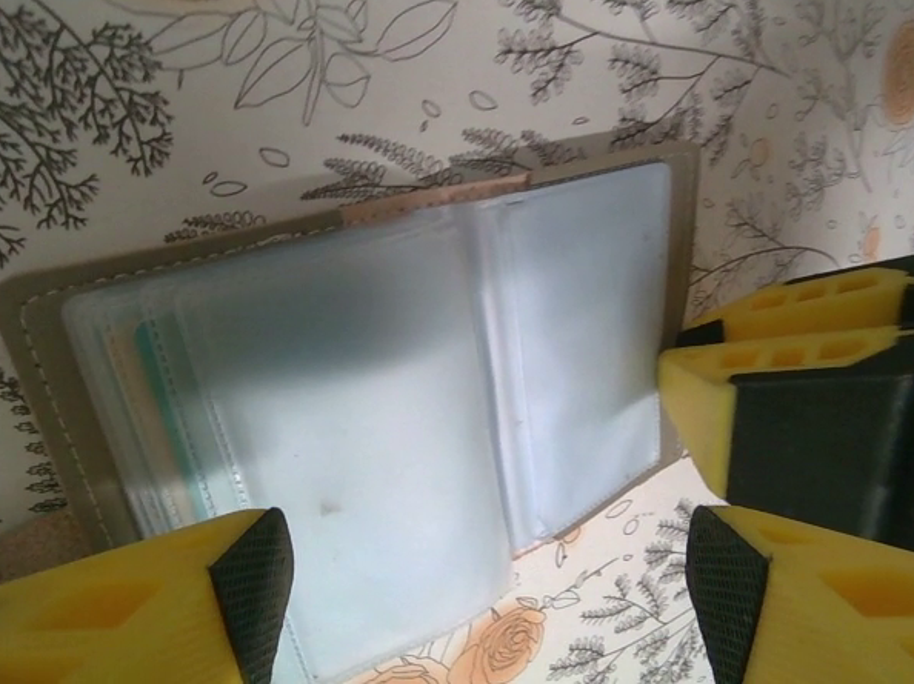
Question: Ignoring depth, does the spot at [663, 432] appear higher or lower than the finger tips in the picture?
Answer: The spot at [663, 432] is higher in the picture.

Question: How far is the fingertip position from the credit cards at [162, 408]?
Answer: About 6.3 centimetres from the credit cards at [162, 408].

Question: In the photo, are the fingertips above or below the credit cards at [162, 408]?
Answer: In the photo, the fingertips are below the credit cards at [162, 408].

